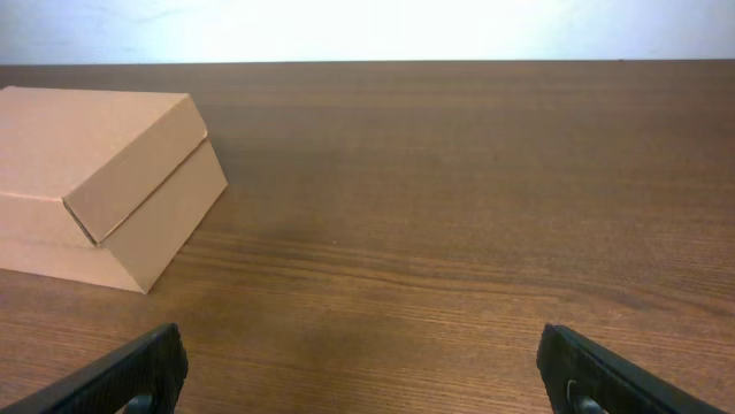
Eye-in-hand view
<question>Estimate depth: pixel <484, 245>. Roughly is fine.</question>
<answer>0.30 m.</answer>
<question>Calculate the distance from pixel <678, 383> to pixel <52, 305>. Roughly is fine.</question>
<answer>0.43 m.</answer>
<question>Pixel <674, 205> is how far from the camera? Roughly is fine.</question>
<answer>0.32 m.</answer>
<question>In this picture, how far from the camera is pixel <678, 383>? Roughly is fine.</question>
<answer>0.22 m.</answer>
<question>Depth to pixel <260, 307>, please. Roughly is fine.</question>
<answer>0.27 m.</answer>
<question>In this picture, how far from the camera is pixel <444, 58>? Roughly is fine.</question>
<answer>0.57 m.</answer>
